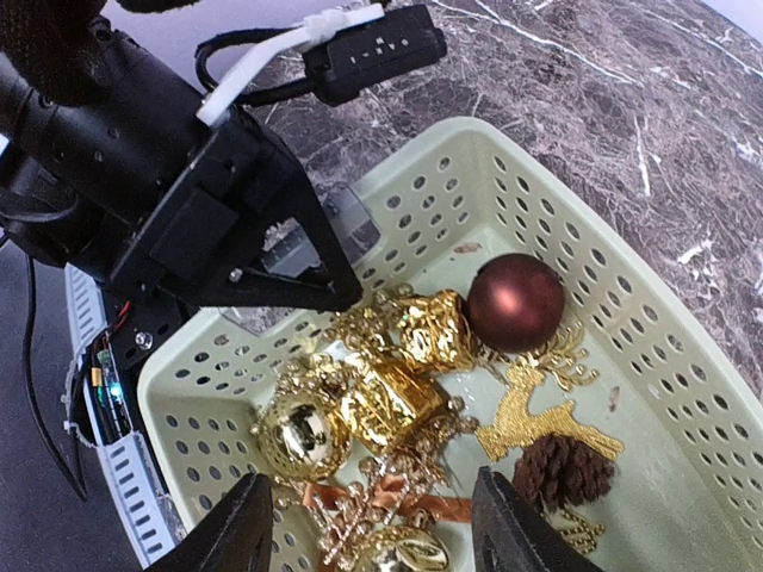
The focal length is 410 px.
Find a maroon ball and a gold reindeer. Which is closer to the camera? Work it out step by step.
Maroon ball: pixel (515, 302), depth ≈ 17.3 cm
Gold reindeer: pixel (520, 421), depth ≈ 19.3 cm
Depths: 17.3 < 19.3
Closer to the camera: maroon ball
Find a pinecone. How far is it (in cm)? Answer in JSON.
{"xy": [560, 468], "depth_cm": 17.1}
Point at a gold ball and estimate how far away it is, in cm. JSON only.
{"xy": [302, 433], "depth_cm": 19.5}
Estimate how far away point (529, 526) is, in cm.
6.6
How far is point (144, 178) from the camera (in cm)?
11.5
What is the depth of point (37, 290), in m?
0.331
